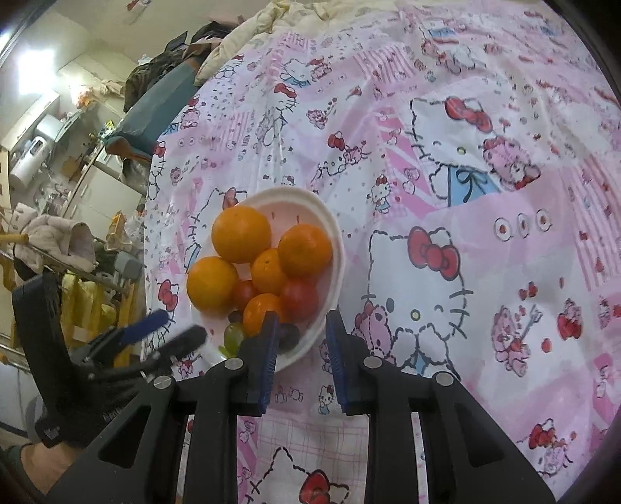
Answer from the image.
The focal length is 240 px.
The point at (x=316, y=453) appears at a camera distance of 144mm.
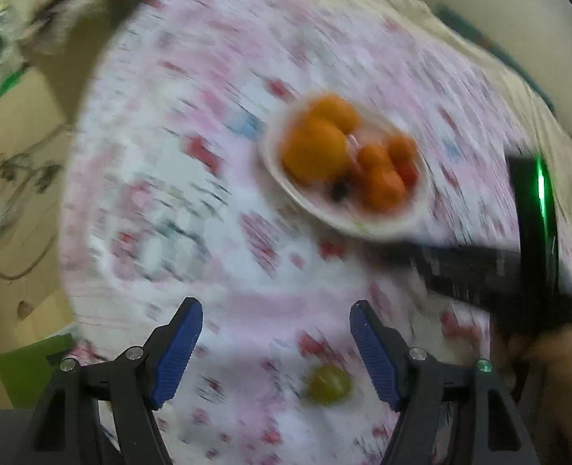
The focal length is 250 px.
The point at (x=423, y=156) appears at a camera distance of 294mm.
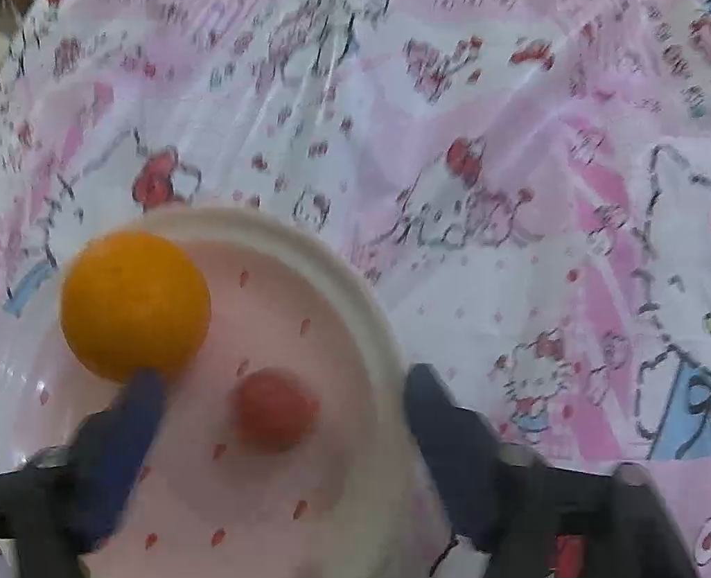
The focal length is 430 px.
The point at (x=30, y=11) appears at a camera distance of 247mm.
